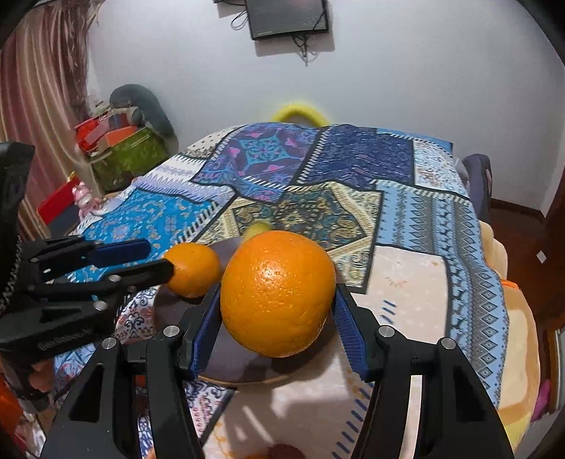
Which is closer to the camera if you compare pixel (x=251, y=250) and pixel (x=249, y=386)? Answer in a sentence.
The closer one is pixel (x=251, y=250).
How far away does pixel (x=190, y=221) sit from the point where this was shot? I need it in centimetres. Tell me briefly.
Estimated at 31.5 centimeters.
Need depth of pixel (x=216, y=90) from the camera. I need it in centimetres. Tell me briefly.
110.1 centimeters from the camera.
